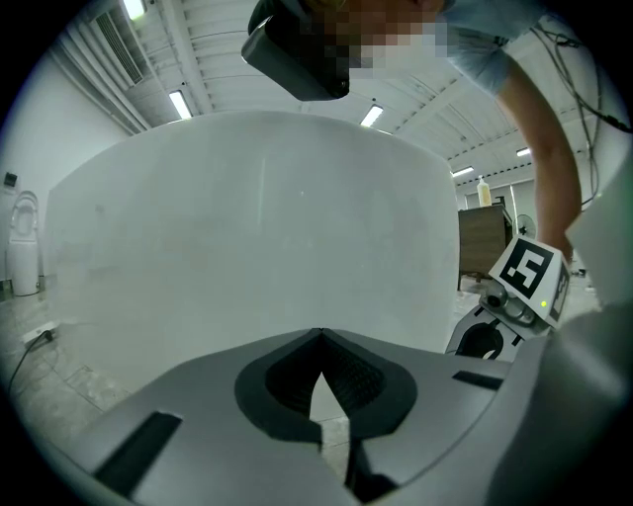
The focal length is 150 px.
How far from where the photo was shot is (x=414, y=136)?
7.630 feet

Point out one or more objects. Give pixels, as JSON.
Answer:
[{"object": "tub", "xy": [248, 218]}]
